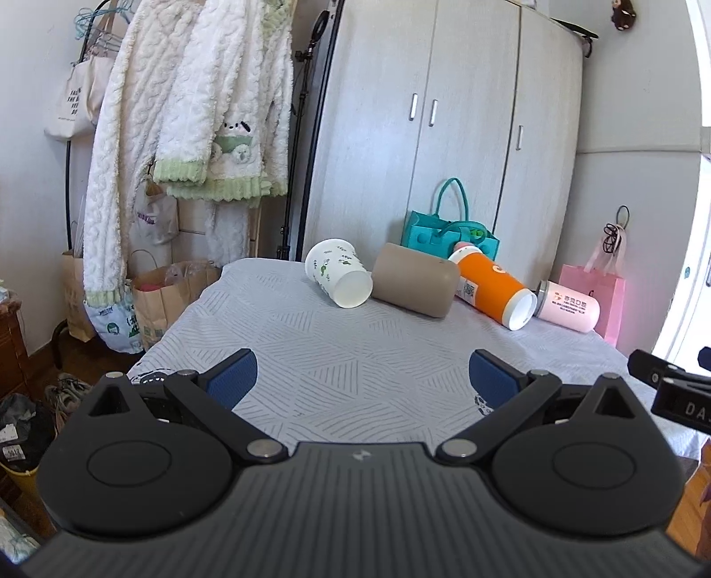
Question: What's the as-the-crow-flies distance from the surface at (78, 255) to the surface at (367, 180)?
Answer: 113 cm

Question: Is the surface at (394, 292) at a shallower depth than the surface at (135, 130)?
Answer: Yes

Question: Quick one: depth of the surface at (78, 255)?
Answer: 91 cm

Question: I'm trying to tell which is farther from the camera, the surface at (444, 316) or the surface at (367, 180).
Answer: The surface at (367, 180)

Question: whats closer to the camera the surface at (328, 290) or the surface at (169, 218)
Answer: The surface at (328, 290)

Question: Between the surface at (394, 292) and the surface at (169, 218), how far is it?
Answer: 110 cm

